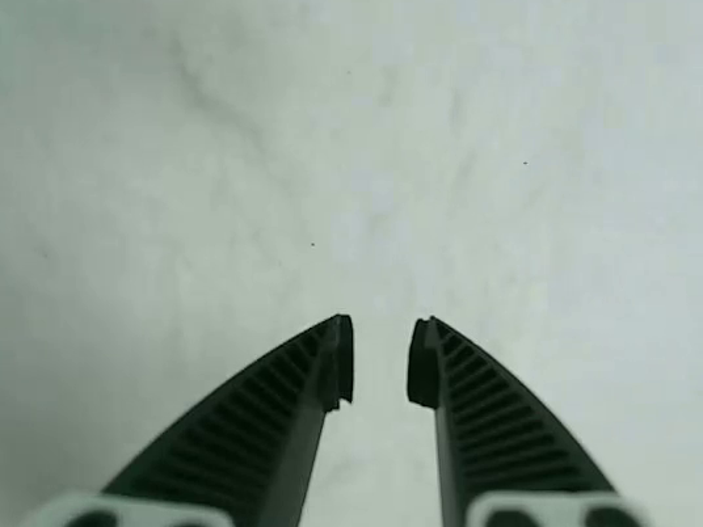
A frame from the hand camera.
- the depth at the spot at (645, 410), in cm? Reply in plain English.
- The camera sees the spot at (645, 410) at a depth of 23.8 centimetres.
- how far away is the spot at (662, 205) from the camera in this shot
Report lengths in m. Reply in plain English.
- From where the picture was taken, the spot at (662, 205) is about 0.210 metres away.
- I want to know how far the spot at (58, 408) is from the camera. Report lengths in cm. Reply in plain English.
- The estimated depth of the spot at (58, 408) from the camera is 25.1 centimetres.
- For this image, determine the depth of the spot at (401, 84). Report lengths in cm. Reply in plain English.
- From the viewpoint of this photo, the spot at (401, 84) is 20.1 centimetres away.
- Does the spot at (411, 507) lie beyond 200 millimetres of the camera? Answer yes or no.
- yes
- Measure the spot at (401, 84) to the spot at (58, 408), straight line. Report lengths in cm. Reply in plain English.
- The spot at (401, 84) and the spot at (58, 408) are 18.9 centimetres apart.
